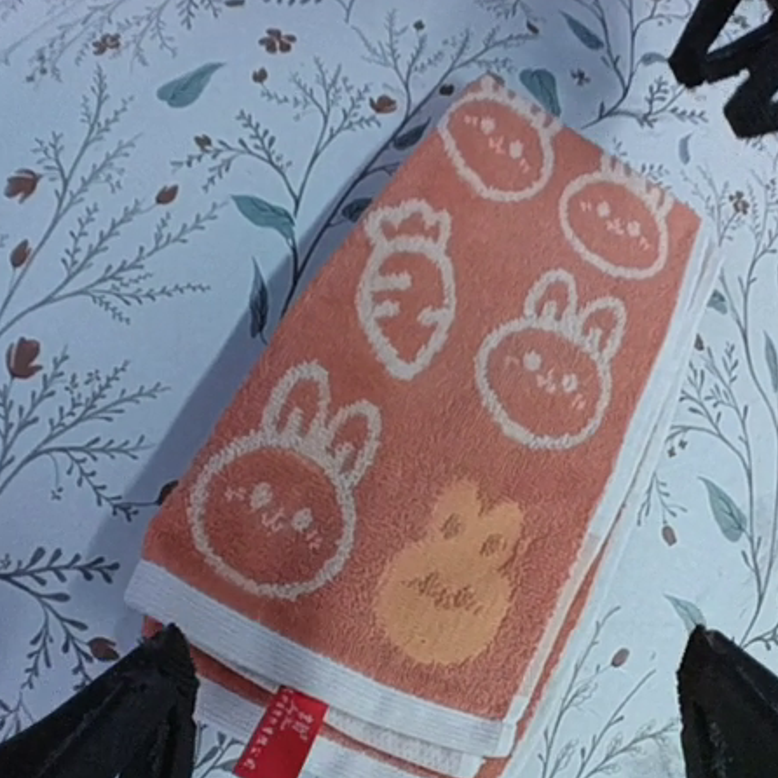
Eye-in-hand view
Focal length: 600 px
> In this picture, how far from the camera is the orange towel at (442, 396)? Give it in mm.
190 mm
> If you want to line up with the red label, is it a left or a right move?
left
> How far is the red label in front of your fingers, counting only the direction they point? Give it in mm.
18 mm
> by how far is the red label above or below the gripper axis in the wrist cam image
Give it in mm.
63 mm down
